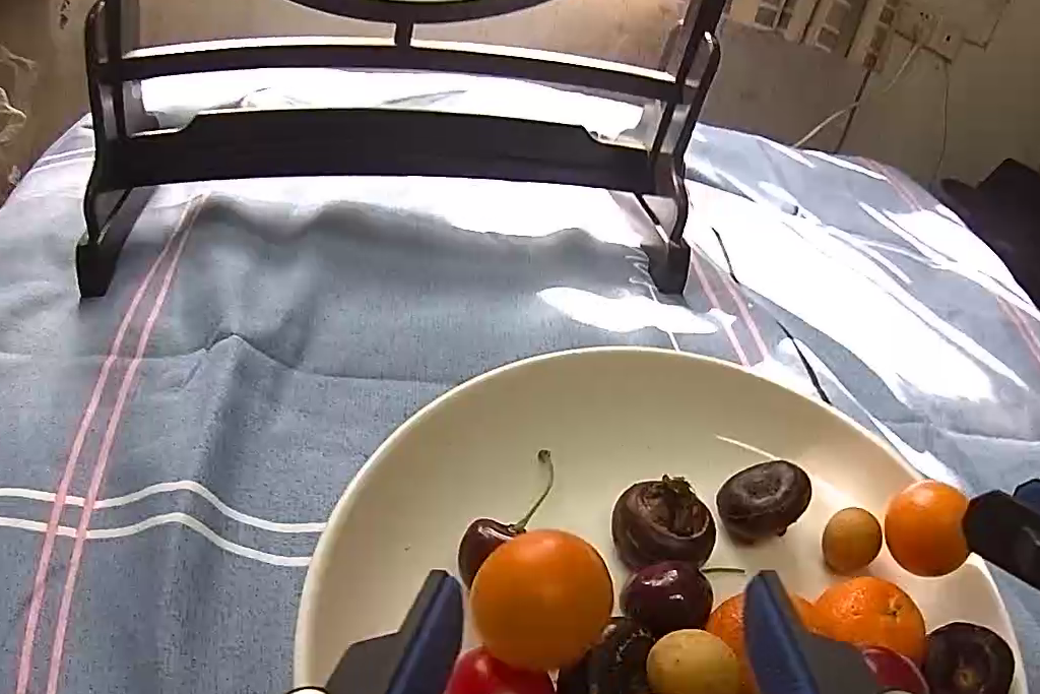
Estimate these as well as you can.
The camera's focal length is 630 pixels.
Q: What would you say the width of the orange near column 543, row 595 is (meters)? Roughly is fine.
A: Maybe 0.03 metres.
Q: Give the depth of the black stand near column 266, row 141 relative to the camera. [meters] Roughly is fine.
A: Its depth is about 0.29 metres.
Q: Which one is deeper in the image, the orange near column 543, row 595 or the white plate near column 696, row 398?
A: It's the white plate.
